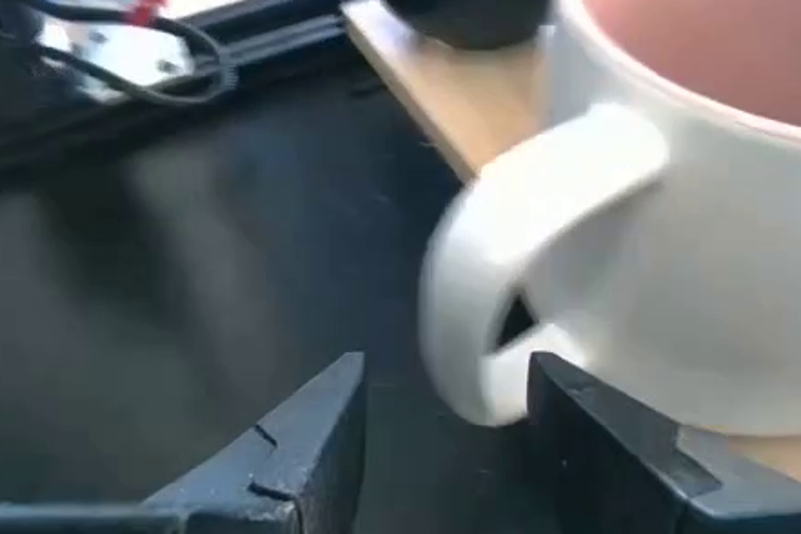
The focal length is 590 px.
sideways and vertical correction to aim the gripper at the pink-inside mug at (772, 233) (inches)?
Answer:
right by 1.7 inches / up by 1.3 inches
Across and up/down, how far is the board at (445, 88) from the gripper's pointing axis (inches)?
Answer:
right by 0.2 inches / up by 1.9 inches
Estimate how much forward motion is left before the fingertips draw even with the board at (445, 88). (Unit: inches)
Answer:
6.3 inches
